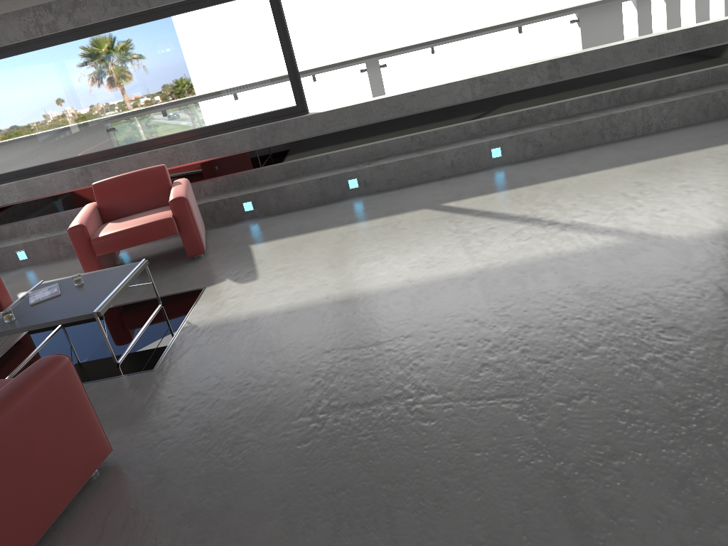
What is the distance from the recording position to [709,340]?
10.5ft

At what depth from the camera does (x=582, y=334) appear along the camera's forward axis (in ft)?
11.5

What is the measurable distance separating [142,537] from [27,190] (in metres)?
6.28

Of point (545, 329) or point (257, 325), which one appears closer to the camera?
point (545, 329)

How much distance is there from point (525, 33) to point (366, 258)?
5.66 metres

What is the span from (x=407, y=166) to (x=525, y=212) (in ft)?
6.59

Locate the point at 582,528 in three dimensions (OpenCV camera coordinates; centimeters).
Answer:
(80, 94, 231)

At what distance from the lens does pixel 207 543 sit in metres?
2.67

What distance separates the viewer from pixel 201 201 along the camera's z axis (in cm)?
749

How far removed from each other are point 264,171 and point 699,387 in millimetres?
5743

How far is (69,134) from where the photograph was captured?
7677 millimetres

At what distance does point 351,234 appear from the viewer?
238 inches

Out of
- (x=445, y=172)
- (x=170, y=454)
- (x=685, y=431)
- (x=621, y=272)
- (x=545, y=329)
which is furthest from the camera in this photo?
(x=445, y=172)

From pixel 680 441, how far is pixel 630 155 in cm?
446

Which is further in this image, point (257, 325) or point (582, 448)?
point (257, 325)

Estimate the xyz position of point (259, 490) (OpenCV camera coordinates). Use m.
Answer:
(-0.48, 1.00, 2.91)

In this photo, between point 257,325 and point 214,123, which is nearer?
point 257,325

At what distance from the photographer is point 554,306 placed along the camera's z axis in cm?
388

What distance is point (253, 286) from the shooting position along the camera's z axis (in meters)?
5.35

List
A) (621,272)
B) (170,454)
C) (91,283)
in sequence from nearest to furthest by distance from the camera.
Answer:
(170,454), (621,272), (91,283)

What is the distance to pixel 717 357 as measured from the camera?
305 cm

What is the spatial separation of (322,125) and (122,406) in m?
4.42

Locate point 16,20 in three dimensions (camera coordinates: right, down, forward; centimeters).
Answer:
(-386, -280, 701)
